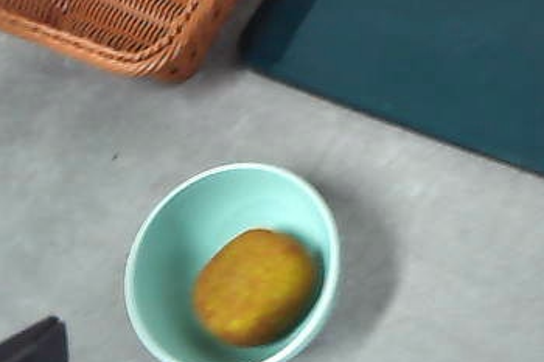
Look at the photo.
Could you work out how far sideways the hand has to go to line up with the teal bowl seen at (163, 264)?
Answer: Left: 9 cm.
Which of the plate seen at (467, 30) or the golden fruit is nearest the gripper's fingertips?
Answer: The golden fruit.
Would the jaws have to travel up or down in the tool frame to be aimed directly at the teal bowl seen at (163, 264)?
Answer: Down.
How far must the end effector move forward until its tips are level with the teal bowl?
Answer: 26 cm.
